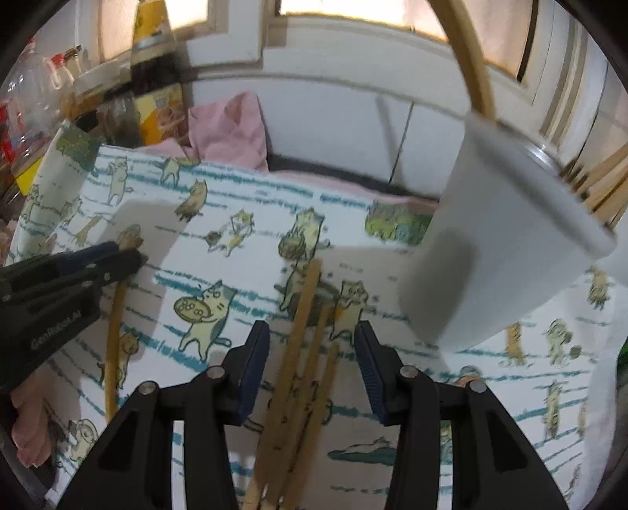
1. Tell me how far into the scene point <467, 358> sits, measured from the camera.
Around 12.3 centimeters.
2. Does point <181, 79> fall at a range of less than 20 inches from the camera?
yes
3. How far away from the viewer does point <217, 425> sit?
Roughly 4.9 centimeters.
